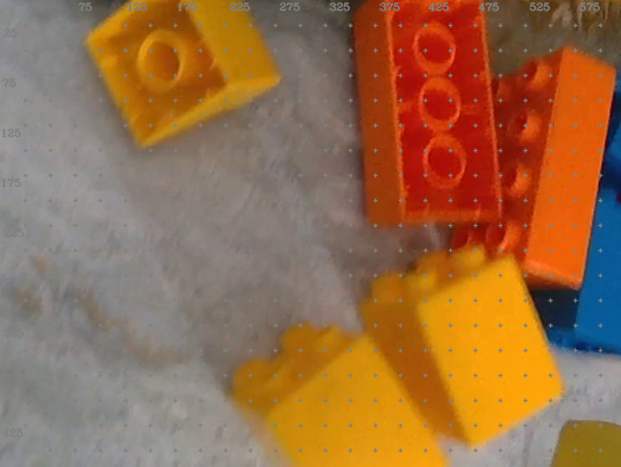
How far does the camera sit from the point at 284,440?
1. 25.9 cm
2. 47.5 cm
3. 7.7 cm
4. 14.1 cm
4.
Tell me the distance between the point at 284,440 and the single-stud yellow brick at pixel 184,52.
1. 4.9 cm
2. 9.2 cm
2.
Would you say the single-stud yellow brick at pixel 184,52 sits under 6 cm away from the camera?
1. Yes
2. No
2.
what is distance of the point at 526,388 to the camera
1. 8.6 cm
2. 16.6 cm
2.
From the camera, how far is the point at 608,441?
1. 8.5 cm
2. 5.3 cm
1.
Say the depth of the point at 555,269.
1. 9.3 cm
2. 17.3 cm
2.
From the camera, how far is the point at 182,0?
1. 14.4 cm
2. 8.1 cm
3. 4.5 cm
1.
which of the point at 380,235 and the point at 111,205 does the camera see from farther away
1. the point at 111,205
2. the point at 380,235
2.
